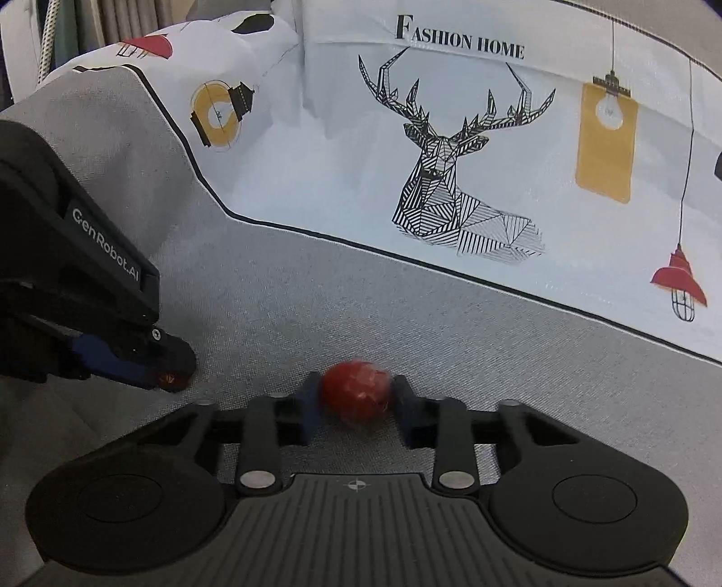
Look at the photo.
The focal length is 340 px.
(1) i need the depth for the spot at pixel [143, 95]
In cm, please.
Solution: Approximately 17.6 cm.
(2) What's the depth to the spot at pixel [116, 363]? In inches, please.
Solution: Estimated at 5.4 in.
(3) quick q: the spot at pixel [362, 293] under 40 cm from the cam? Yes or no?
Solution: yes
